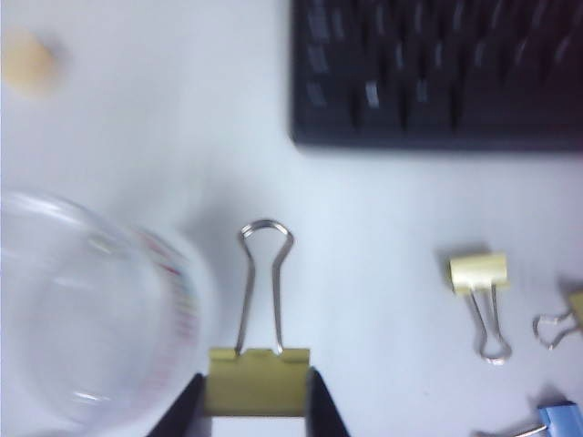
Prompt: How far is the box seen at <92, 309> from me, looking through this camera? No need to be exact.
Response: 9 in

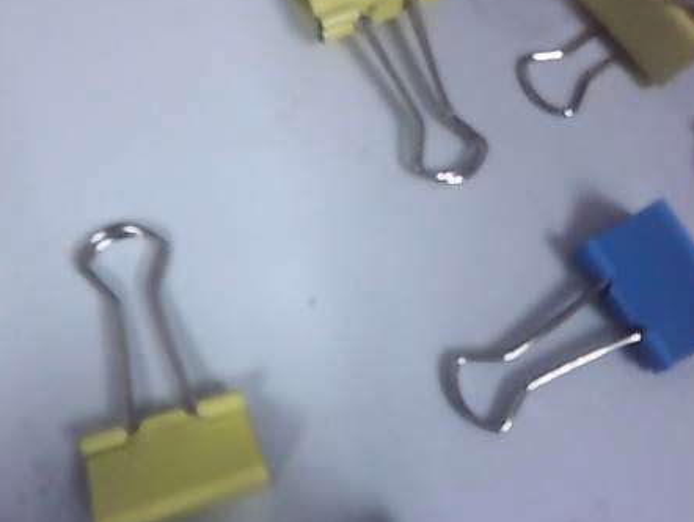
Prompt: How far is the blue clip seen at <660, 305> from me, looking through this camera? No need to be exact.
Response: 5 in

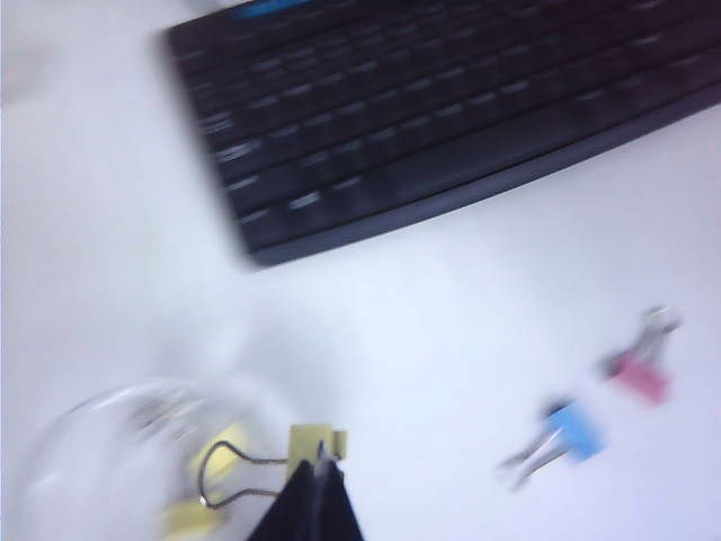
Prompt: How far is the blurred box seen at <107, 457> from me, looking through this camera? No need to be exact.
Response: 10 in

